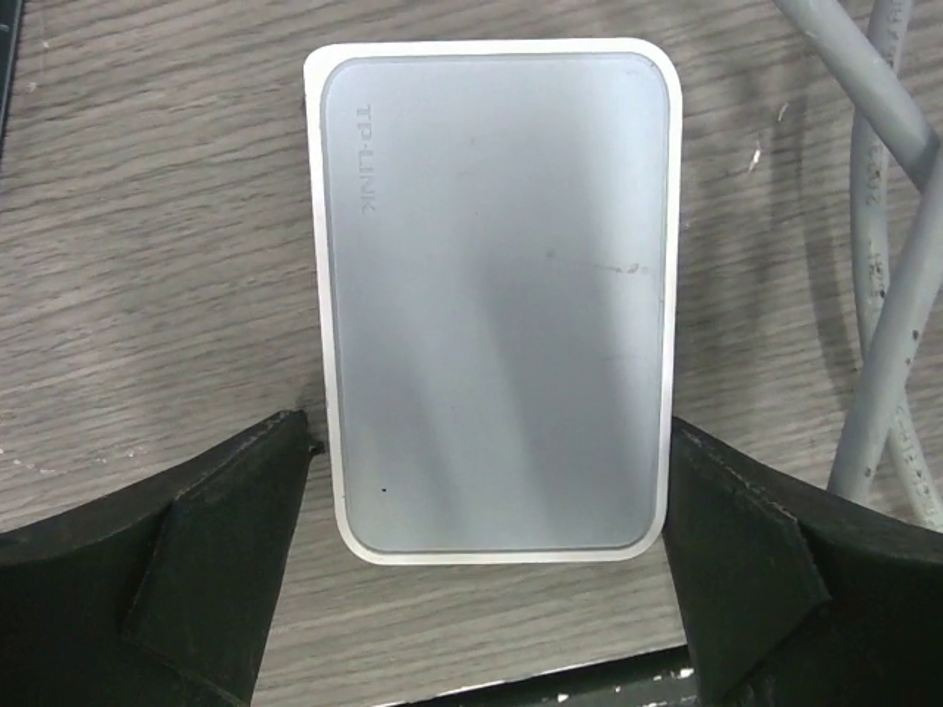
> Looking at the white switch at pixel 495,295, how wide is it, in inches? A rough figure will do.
3 inches.
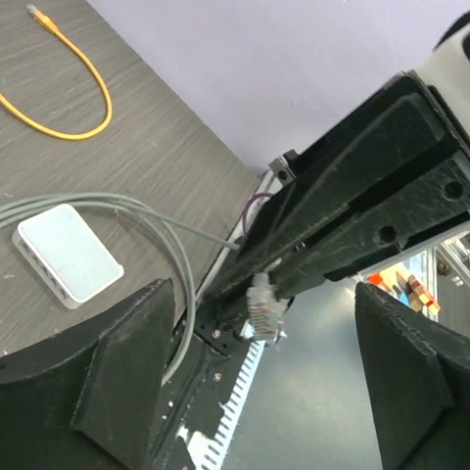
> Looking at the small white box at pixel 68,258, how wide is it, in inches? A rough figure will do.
3 inches.
